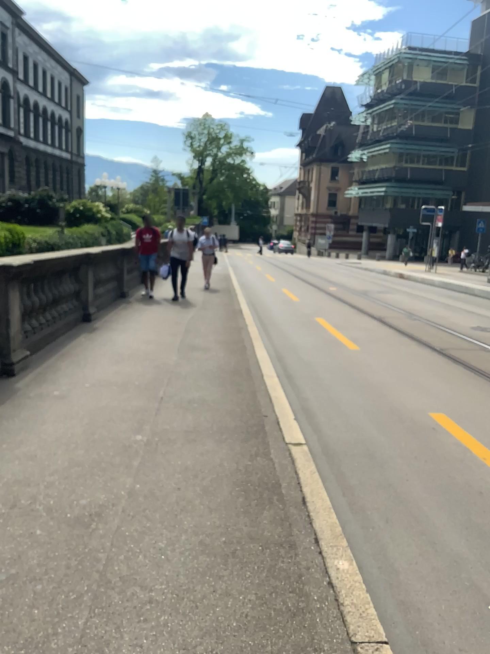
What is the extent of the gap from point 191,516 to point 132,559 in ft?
1.61

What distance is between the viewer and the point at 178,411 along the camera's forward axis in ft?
15.5

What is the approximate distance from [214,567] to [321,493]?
41.8 inches

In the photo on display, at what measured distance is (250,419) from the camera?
470 cm

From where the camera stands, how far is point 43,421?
424cm

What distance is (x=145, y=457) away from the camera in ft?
12.2

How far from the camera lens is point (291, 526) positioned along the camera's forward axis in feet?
9.68

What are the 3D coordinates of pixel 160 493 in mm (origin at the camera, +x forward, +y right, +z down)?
(3213, -487, 1012)

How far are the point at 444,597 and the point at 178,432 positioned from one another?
2256 mm

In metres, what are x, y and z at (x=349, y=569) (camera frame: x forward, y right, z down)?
(2.59, 0.50, 1.17)

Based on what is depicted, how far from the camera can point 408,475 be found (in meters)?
3.91

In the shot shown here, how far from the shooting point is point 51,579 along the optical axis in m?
2.35

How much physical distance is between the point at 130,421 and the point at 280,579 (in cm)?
223

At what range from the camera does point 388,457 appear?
426 centimetres

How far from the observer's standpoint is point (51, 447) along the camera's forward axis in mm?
3766

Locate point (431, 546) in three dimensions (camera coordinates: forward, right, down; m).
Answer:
(2.98, 1.02, 1.23)

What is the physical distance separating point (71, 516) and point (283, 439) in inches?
70.4
